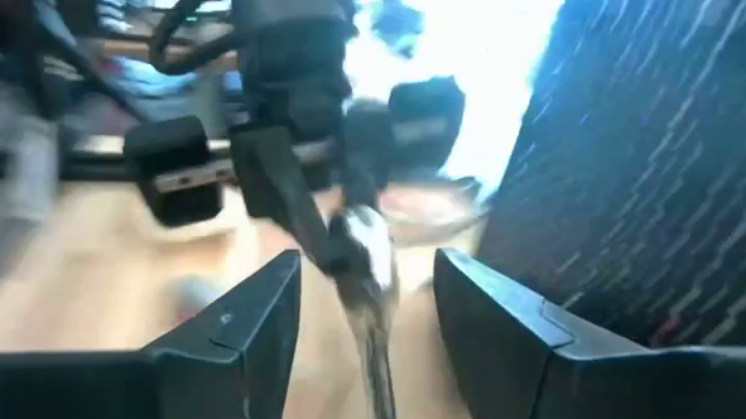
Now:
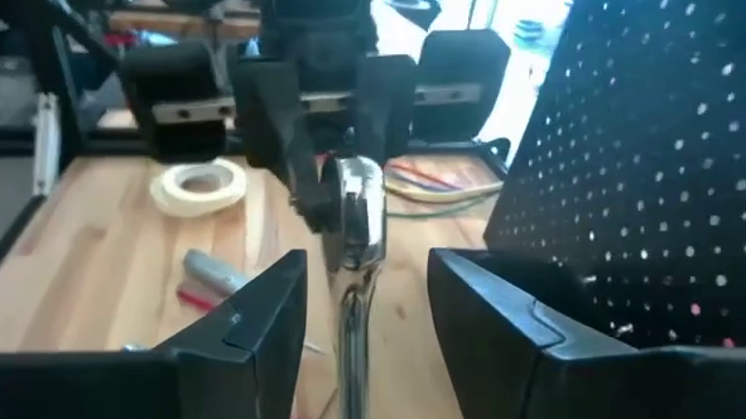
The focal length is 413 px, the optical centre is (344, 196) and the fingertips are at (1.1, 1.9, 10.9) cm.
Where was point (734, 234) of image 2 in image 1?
[703, 250]
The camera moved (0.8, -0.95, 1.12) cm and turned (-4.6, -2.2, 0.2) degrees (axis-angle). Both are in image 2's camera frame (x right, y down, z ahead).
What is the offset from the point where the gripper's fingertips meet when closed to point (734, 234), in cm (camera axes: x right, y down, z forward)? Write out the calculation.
Match in image 1: (703, 250)
Lens distortion: small
Corrected for the turn = (703, 250) rotated by (4.6, 2.2, -0.2) degrees = (729, 217)
Parallax in y = 217 - 234 = -17 px
Pixels from centre = 217 - 196 = 21 px
Depth = (focal length * move down - pixels from centre * move ahead) / parallax = (413 * (-0.95) - 21 * 1.12) / (-17) = (-392.35 - 23.52) / (-17) = -415.87 / (-17) = 24.5 cm
Right of the camera: about 23.4 cm
Down from the camera: about 2.3 cm
Offset = (right, down, depth) - fingertips = (23.4, 2.3, 24.5) - (1.1, 1.9, 10.9) = (22.3, 0.4, 13.6) cm
Is that point where the fingertips would close? no
